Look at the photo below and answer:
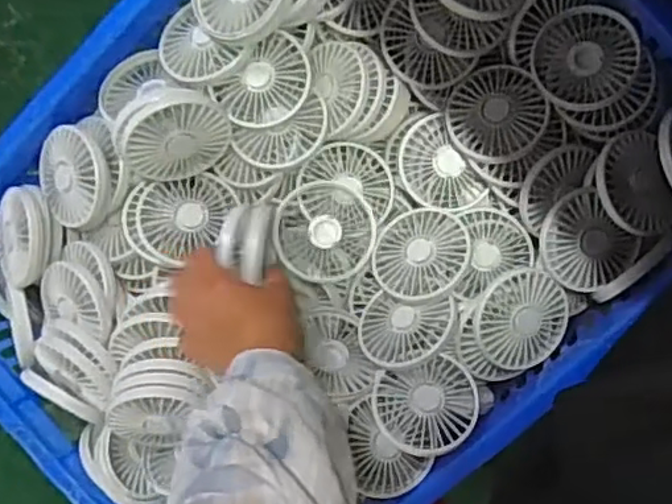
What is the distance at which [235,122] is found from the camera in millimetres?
634

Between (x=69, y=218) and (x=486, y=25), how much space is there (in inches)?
15.63

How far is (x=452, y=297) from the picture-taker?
0.607 m

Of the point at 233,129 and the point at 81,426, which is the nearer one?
the point at 233,129

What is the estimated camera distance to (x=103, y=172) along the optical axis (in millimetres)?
646

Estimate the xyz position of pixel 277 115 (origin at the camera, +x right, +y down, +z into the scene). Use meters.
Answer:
(-0.049, -0.117, 0.641)

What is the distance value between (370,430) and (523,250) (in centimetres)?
20.7

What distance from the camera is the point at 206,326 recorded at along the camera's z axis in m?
0.569

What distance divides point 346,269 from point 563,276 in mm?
189

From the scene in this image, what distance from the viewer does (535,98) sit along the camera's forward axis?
23.62 inches

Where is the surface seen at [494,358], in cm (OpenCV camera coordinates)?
(13.2, 8.9, 60.2)

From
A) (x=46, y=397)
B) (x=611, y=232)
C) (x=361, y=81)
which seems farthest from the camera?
(x=46, y=397)

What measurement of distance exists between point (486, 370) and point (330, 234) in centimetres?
18.0

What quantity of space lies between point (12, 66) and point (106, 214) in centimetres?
56.9

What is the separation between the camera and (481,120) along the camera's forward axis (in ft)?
2.003

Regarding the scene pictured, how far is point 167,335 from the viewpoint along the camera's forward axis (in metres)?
0.659

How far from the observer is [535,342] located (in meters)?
0.610

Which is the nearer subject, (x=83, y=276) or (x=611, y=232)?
(x=611, y=232)

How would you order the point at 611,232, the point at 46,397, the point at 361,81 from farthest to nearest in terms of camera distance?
1. the point at 46,397
2. the point at 361,81
3. the point at 611,232

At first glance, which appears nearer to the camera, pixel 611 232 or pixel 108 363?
pixel 611 232

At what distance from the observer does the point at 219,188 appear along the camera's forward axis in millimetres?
666

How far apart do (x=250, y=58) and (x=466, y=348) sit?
303mm

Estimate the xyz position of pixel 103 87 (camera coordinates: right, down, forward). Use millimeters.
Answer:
(-194, -139, 649)
